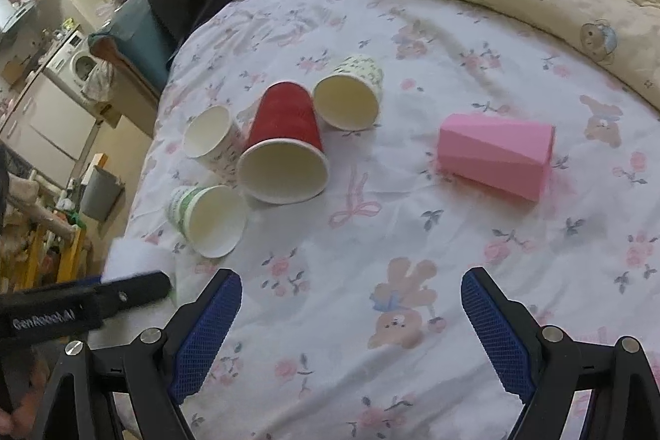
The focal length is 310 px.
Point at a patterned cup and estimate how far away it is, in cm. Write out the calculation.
Location: (351, 99)
Endpoints: (332, 70), (375, 123)
Size in the image = sqrt((375 - 332)^2 + (123 - 70)^2) = 68 px
True size: about 7.0 cm
Depth = focal length * true size / size in the image = 310 * 7.0 / 68 = 31.9 cm
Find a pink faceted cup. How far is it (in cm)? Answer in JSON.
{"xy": [496, 154], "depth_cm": 21.5}
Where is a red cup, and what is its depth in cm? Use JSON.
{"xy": [284, 151], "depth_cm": 26.0}
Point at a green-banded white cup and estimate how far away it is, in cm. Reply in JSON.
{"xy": [209, 216], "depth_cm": 28.2}
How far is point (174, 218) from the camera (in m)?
0.282
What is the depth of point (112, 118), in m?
0.895
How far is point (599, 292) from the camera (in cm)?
16.7
